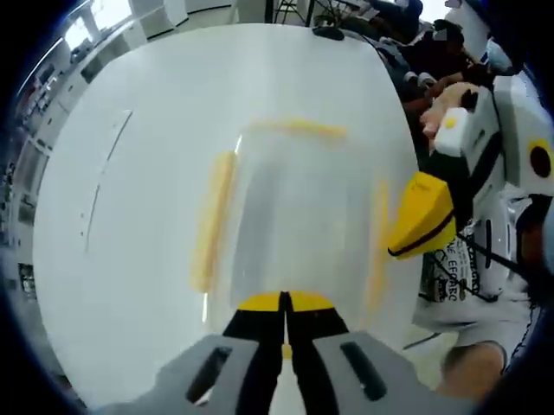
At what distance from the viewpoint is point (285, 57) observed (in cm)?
29.2

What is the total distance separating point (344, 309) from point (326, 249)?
0.079 m

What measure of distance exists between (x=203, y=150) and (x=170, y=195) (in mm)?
77

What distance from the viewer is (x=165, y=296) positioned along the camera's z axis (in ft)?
0.573

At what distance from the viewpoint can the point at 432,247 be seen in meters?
0.083

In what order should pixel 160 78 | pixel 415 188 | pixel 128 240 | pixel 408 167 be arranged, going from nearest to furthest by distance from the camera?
pixel 415 188 → pixel 128 240 → pixel 408 167 → pixel 160 78

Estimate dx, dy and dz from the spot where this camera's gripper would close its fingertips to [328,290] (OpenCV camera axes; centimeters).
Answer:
(5.6, 4.6, 6.5)

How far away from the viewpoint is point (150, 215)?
199 mm

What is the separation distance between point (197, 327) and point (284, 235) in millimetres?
158

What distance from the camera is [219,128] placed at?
23.5 cm

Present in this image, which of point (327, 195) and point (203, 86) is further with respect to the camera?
point (203, 86)

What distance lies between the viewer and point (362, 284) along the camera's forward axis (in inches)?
7.56

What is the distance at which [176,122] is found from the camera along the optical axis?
237 millimetres

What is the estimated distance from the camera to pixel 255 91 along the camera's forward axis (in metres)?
0.257

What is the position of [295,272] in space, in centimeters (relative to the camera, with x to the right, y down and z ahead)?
(1.5, 7.3, 19.3)

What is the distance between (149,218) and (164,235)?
0.037 m

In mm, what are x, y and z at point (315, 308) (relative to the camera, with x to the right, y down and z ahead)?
(17, 51, 81)

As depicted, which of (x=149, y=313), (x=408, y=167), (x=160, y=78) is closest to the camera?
(x=149, y=313)

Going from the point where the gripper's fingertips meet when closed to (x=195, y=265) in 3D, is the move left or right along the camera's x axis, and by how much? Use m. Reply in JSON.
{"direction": "left", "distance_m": 0.099}

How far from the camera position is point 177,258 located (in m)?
0.188

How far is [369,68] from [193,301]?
0.561 metres

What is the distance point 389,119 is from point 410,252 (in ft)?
0.923

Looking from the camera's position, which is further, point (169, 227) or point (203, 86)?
point (203, 86)

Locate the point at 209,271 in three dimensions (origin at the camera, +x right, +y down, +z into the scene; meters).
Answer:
(-0.083, 0.073, 0.188)

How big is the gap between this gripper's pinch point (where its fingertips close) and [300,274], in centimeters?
7.6

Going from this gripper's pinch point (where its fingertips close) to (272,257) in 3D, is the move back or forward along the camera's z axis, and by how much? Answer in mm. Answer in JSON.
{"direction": "forward", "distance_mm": 72}

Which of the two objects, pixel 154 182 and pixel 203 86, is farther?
pixel 203 86
